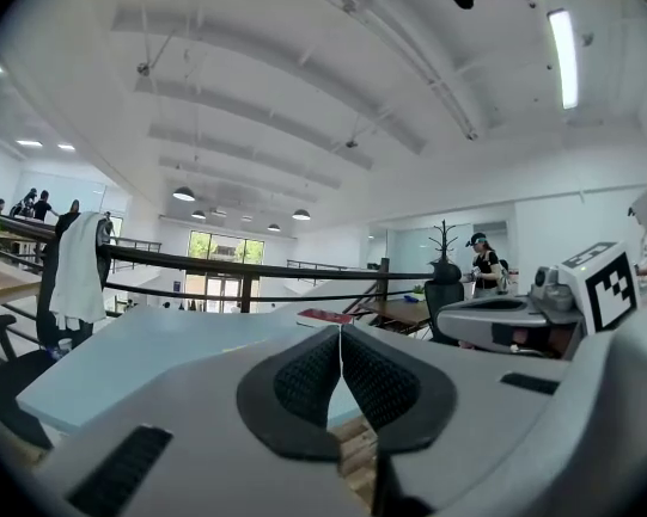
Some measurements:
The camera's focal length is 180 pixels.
Estimate how far from the lens point <274, 332> is. Measure in cm. Roughly is fine. Just the number.
Answer: 80
Between point <342, 170> and point <421, 204>, which is at greater depth?
Answer: point <342, 170>
Which lies at the greater depth: point <398, 170> or point <373, 93>?
Answer: point <398, 170>
Report the point-to-point distance between point <342, 143> and point <342, 170>. Measure in cm. Roughly is fine. Just the number.
Answer: 127
Distance between point <421, 204> and point <352, 191> please
Measure in cm. Roughly is fine. Just the number.
Answer: 233
What distance is there between point <398, 170> and point <373, 93>? Measure in cm. Roughly is fine. Just the number.
Answer: 205
